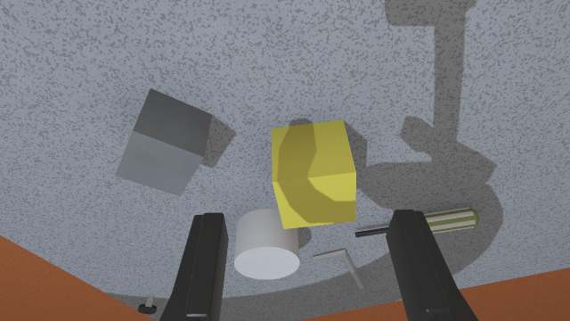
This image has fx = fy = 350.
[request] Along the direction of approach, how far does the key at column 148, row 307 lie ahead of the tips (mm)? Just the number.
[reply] 105
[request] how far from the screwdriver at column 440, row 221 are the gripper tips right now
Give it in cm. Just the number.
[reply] 21.0
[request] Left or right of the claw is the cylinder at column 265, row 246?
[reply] left
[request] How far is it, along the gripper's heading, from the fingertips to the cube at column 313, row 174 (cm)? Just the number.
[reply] 6.2
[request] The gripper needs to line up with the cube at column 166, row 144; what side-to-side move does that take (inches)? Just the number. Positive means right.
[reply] -2.8
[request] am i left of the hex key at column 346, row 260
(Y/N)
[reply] Y
